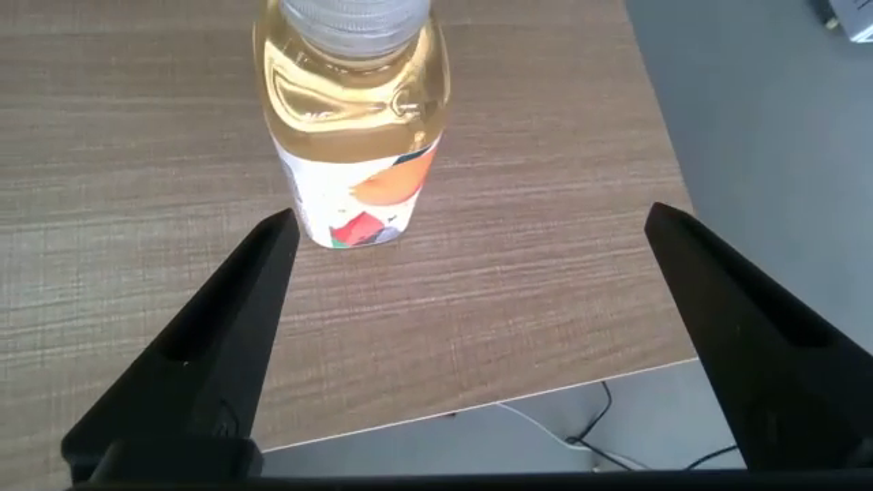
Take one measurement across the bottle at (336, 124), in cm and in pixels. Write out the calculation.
Real size ≈ 5.3 cm
Edge pixels: (268, 124), (444, 124)
Size in pixels = 444 - 268 = 176 px
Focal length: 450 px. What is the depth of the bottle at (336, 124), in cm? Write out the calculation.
Depth = focal length × real size / size in pixels = 450 × 5.3 / 176 = 13.6 cm
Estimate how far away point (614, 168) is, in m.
0.31
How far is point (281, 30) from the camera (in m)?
0.12
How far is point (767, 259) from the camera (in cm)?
130.9
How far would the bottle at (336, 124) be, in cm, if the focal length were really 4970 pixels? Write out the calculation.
Depth = focal length × real size / size in pixels = 4970 × 5.3 / 176 = 149.7 cm
